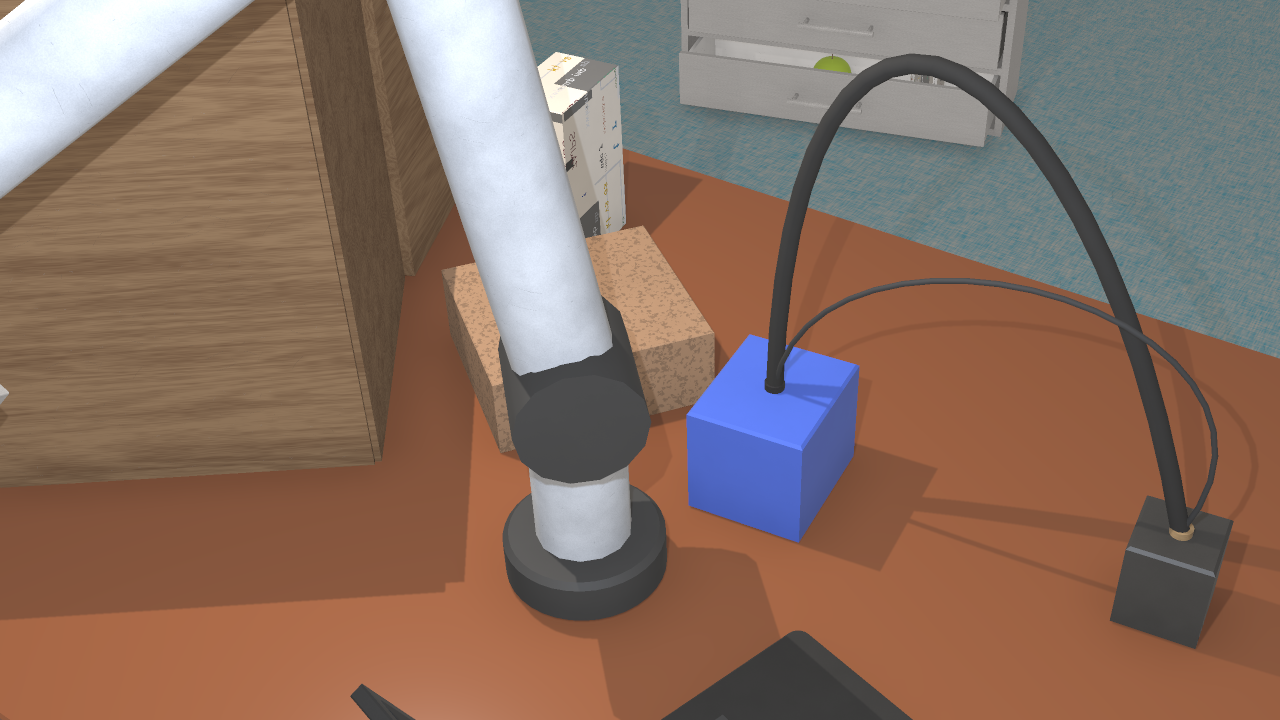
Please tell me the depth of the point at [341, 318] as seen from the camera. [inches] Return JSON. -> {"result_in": 40.3}
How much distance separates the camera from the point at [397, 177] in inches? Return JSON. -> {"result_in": 48.5}
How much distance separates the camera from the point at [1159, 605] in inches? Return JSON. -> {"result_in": 36.6}
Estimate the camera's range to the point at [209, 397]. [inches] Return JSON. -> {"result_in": 41.7}
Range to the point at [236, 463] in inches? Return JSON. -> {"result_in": 43.2}
